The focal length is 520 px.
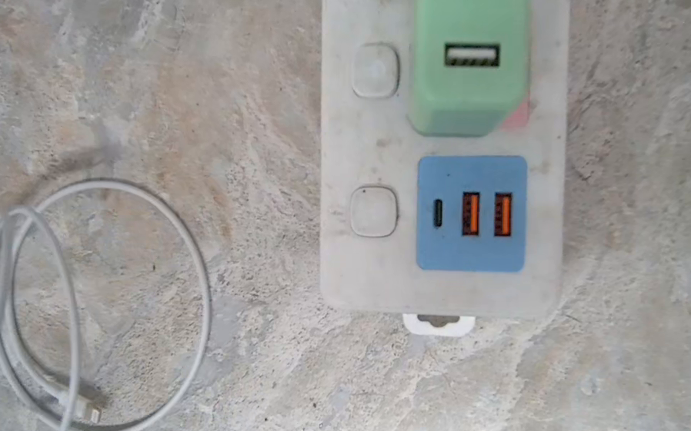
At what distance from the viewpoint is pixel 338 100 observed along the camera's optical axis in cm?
17.3

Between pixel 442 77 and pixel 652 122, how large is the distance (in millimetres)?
108

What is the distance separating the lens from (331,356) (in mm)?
208

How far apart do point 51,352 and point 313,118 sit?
0.150 m

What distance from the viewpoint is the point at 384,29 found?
16.9 cm

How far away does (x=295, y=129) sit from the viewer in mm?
209

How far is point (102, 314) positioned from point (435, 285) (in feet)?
0.487

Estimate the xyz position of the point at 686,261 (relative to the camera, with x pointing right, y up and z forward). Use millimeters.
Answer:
(124, -16, 177)

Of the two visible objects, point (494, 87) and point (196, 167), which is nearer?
point (494, 87)

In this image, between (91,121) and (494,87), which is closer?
(494,87)

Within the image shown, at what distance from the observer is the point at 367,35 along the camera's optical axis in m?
0.170

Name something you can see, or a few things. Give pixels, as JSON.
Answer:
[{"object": "loose white cable coil", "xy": [201, 296]}, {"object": "long power strip", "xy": [546, 59]}]

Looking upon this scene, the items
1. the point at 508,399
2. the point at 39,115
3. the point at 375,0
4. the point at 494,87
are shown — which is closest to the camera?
the point at 494,87

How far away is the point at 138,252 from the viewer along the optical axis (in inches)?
8.92

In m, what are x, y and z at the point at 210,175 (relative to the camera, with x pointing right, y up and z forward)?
(-0.054, 0.015, 0.218)

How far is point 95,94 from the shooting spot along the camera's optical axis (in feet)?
0.754

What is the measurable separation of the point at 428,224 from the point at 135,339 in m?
0.139

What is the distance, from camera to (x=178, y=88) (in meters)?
0.221
